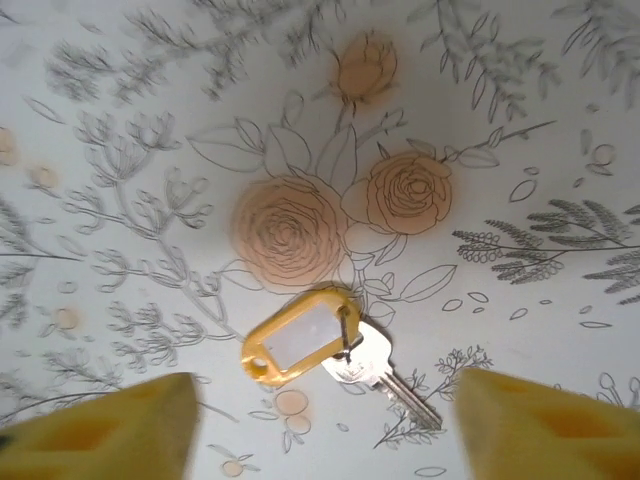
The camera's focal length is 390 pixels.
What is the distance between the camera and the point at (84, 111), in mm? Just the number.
130

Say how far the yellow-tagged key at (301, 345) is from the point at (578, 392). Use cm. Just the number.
9.6

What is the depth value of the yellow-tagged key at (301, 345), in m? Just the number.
0.139

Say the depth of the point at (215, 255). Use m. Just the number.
0.136

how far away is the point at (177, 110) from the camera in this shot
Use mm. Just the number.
126

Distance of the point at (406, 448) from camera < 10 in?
yep

